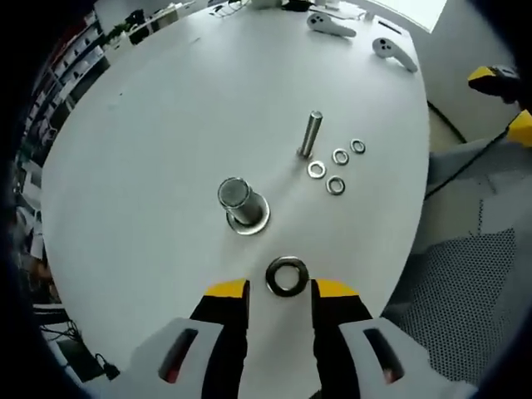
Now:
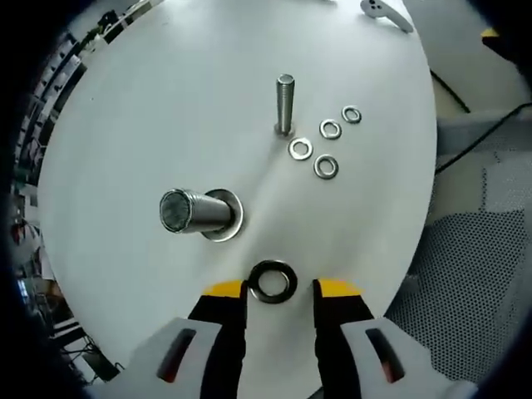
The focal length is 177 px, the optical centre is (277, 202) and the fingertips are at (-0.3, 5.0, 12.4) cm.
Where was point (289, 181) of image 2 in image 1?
[306, 194]
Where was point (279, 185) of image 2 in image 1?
[298, 196]
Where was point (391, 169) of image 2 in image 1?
[388, 192]
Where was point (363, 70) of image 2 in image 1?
[370, 108]
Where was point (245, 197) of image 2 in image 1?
[269, 202]
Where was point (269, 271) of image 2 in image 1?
[285, 266]
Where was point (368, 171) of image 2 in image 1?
[369, 192]
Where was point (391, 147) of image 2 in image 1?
[389, 174]
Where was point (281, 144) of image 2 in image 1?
[301, 164]
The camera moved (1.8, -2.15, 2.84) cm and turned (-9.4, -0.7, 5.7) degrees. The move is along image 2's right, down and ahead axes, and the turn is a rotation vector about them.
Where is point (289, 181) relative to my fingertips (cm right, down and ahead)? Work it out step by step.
Same point in image 1: (306, 194)
Lens distortion: small
Corrected for the turn = (306, 194) rotated by (9.4, 0.7, -5.7) degrees = (306, 161)
Shift in y = 161 - 181 = -20 px
Pixels from centre = 161 - 202 = -41 px
Depth = (focal length × move down - pixels from centre × move ahead) / shift = (177 × (-2.15) - (-41) × 2.84) / (-20) = (-380.55 - (-116.44)) / (-20) = -264.11 / (-20) = 13.2 cm
Right of the camera = (x - centre x) × depth / focal length = (289 - 277) × 13.2 / 177 = 0.9 cm
Down from the camera = (y - centre y) × depth / focal length = (181 - 202) × 13.2 / 177 = -1.6 cm
Offset = (right, down, depth) - fingertips = (0.9, -1.6, 13.2) - (-0.3, 5.0, 12.4) = (1.2, -6.6, 0.8) cm
Between the fingers? no
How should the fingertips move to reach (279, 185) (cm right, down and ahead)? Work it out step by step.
Same point in image 1: (298, 196)
Lens distortion: small
Corrected for the turn = (298, 196) rotated by (9.4, 0.7, -5.7) degrees = (298, 164)
Shift in y = 164 - 185 = -21 px
Pixels from centre = 164 - 202 = -38 px
Depth = (focal length × move down - pixels from centre × move ahead) / shift = (177 × (-2.15) - (-38) × 2.84) / (-21) = (-380.55 - (-107.92)) / (-21) = -272.63 / (-21) = 13.0 cm
Right of the camera = (x - centre x) × depth / focal length = (279 - 277) × 13.0 / 177 = 0.1 cm
Down from the camera = (y - centre y) × depth / focal length = (185 - 202) × 13.0 / 177 = -1.2 cm
Offset = (right, down, depth) - fingertips = (0.1, -1.2, 13.0) - (-0.3, 5.0, 12.4) = (0.4, -6.2, 0.6) cm
Between the fingers? no
